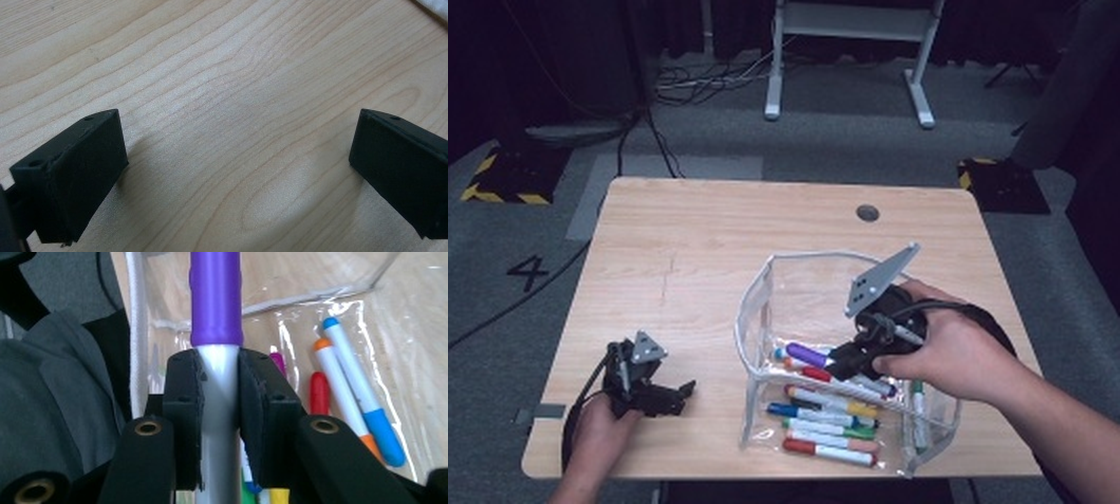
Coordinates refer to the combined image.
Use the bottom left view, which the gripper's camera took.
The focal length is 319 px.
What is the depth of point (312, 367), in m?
0.294
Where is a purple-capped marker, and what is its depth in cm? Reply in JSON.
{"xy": [217, 271], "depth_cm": 11.4}
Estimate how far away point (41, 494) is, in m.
0.057
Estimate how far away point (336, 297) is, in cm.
30.6
